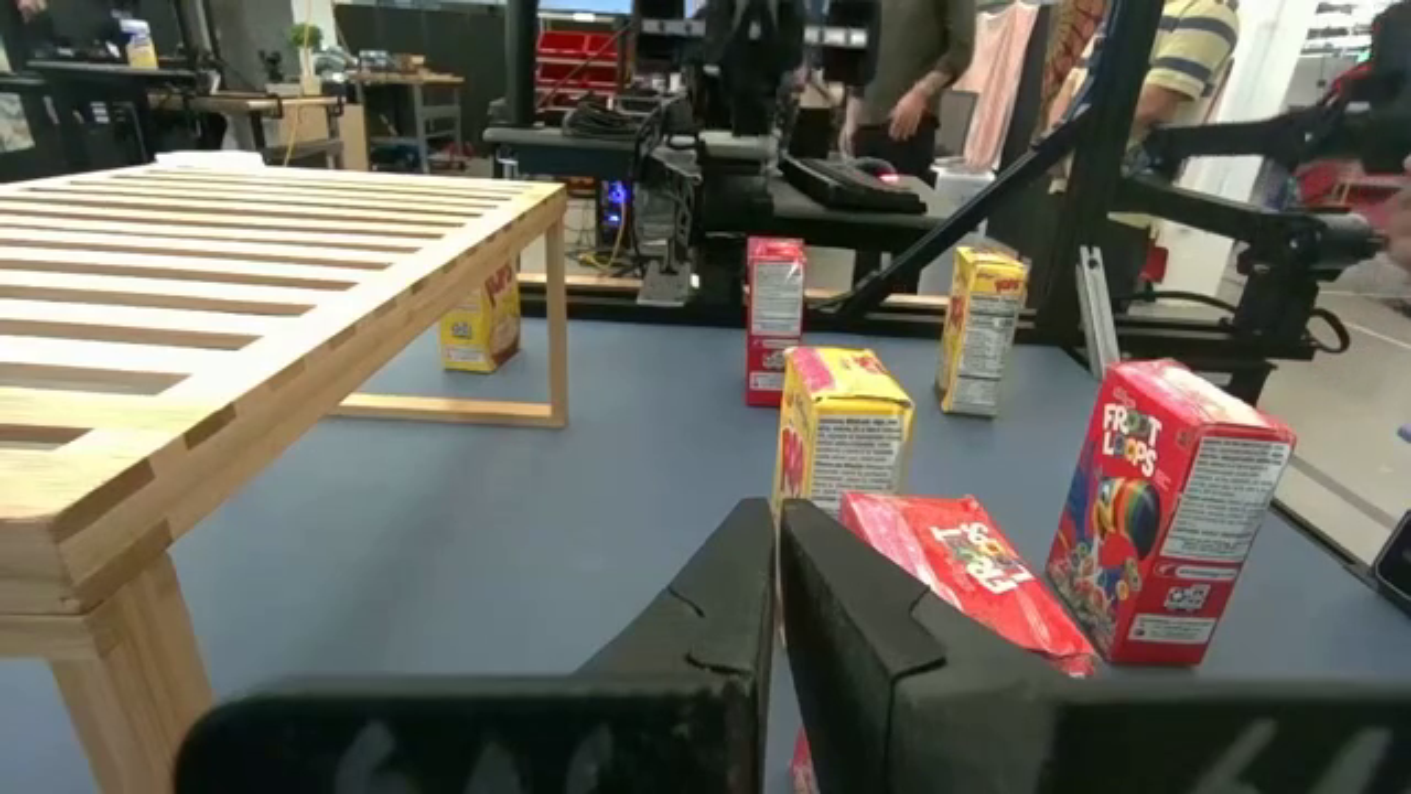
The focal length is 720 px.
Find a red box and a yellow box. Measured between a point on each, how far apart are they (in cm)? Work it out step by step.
Red box: at (1182, 459), depth ≈ 28.8 cm
Yellow box: at (986, 283), depth ≈ 53.2 cm
Offset in the image plane ≈ 11.4 cm
Depth offset = 53.2 - 28.8 = 24.4 cm
Total distance = sqrt(offset in the image plane^2 + depth offset^2) = sqrt(11.4^2 + 24.4^2) = 26.9 cm
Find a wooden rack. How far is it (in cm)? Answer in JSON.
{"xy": [217, 294], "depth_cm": 20.7}
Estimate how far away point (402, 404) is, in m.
0.519
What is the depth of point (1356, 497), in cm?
224.9
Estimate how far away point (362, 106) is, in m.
4.721
